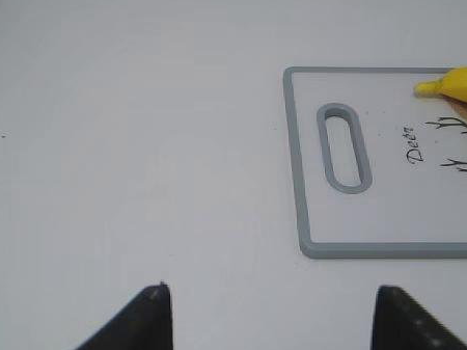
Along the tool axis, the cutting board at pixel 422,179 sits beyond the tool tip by 12.4 inches.
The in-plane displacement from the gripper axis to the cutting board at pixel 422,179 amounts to 5.2 inches right and 2.9 inches down.
